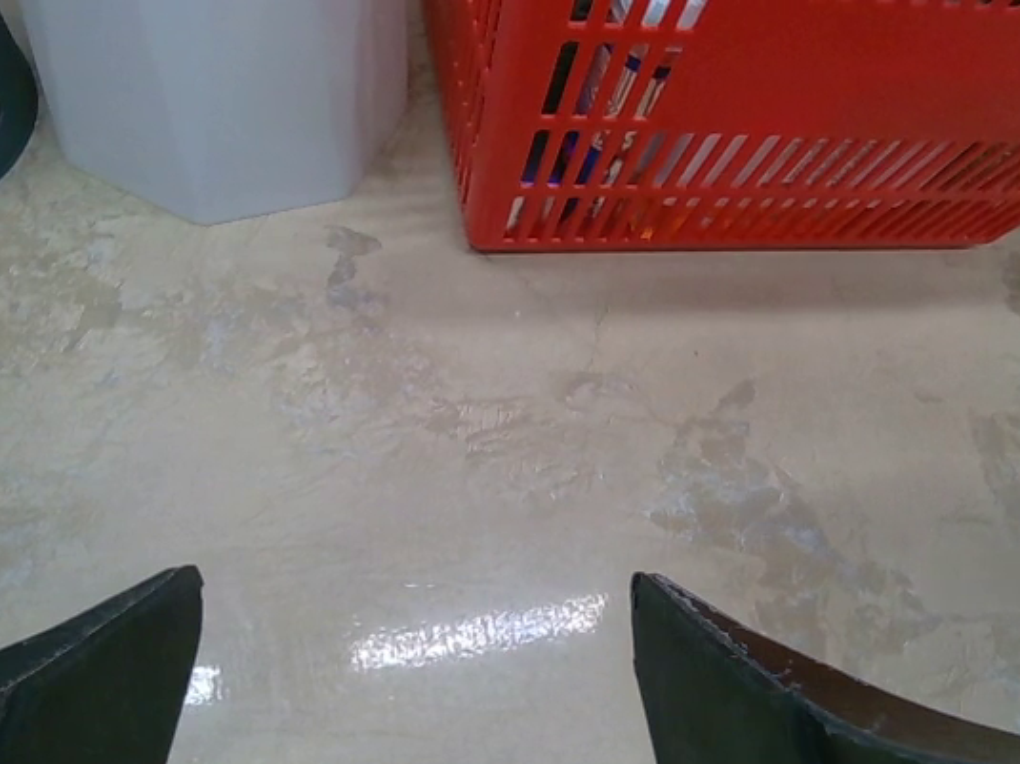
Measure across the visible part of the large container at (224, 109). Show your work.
Physical span ≈ 19.3 cm
Edges: (52, 111), (401, 111)
Span in the image = 401 − 52 = 349 px
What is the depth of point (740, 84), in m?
0.326
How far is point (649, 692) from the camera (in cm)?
13.5
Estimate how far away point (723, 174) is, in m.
0.389
